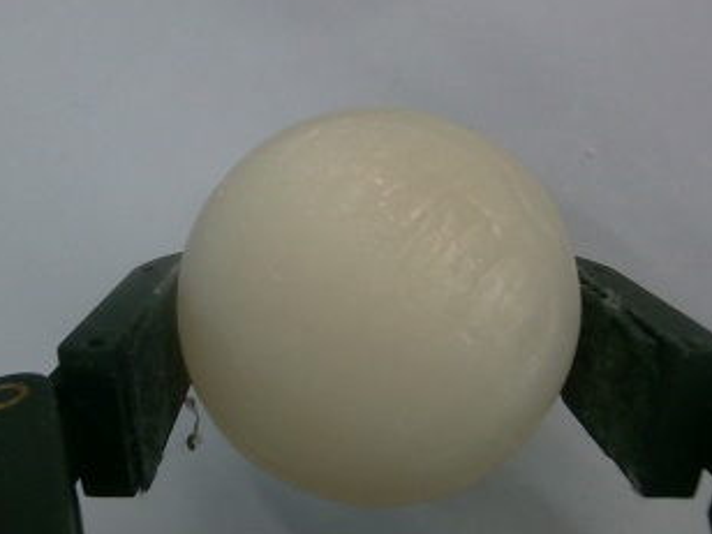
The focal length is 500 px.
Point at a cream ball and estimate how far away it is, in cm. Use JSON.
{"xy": [380, 287], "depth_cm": 7.0}
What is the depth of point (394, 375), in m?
0.070
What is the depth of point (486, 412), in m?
0.070
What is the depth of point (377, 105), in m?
0.151
